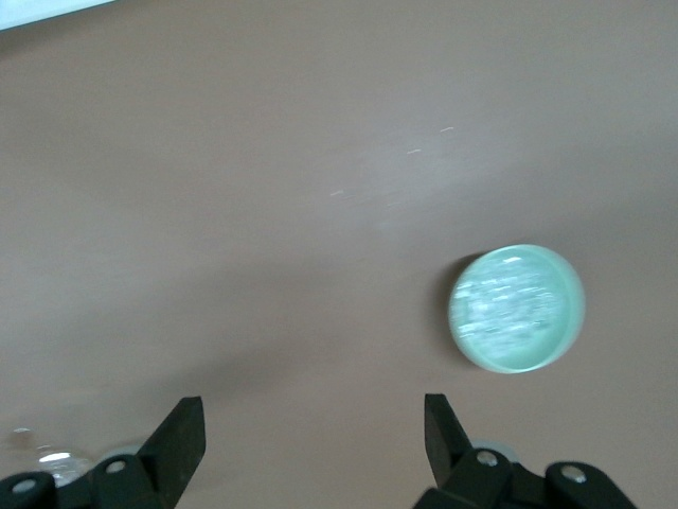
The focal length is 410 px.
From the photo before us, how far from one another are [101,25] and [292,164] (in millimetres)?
252

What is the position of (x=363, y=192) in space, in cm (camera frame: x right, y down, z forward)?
(2.5, -7.2, 46.4)

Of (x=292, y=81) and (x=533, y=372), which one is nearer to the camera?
(x=292, y=81)

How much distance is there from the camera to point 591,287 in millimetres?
485

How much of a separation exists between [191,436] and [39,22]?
50.6 centimetres

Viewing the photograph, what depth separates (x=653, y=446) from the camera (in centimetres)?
50.3

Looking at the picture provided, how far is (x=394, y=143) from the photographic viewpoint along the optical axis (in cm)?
46.1

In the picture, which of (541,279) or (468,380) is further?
(468,380)

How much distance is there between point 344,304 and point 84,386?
312 mm

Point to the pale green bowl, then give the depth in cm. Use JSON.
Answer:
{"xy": [516, 309], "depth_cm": 45.8}

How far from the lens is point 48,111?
1.446 ft

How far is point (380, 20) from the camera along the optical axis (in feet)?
1.48

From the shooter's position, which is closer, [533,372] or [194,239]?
[194,239]

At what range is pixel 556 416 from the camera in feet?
1.62

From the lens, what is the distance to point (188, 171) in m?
0.45

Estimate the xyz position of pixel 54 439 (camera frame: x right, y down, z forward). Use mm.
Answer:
(-329, 210, 466)

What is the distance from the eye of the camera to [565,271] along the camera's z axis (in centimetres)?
42.8

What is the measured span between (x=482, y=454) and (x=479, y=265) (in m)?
0.36
